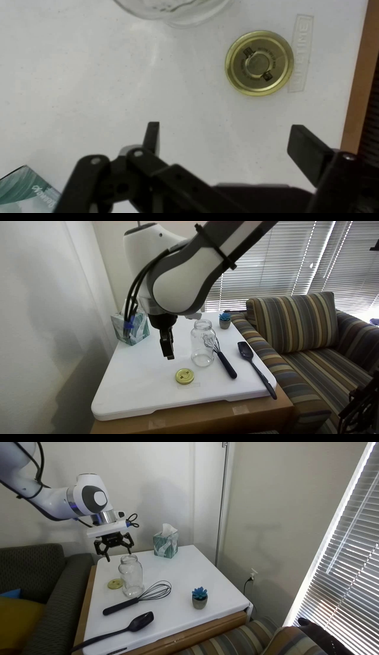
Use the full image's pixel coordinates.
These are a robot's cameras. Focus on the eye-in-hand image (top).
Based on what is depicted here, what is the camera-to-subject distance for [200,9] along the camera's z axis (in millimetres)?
243

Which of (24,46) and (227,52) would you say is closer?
(227,52)

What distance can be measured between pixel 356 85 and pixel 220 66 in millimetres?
163

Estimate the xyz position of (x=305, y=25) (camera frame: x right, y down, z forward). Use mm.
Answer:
(112, -79, 235)

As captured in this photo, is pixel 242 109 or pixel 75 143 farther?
pixel 75 143

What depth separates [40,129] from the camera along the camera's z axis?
0.311m

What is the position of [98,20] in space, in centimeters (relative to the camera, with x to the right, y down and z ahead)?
(-10.1, -9.6, 26.2)

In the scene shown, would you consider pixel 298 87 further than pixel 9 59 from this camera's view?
No

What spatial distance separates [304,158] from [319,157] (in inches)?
0.52

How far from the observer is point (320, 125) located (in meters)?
0.260

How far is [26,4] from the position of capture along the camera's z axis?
268 millimetres

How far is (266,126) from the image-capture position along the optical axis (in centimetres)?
26.8

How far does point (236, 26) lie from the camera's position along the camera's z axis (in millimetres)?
244

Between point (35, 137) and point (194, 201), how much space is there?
1.034 feet

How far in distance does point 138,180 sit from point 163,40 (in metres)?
0.183

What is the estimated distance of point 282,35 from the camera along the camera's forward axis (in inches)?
9.46

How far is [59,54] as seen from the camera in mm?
279

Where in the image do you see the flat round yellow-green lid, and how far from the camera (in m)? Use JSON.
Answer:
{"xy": [259, 63], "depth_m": 0.245}
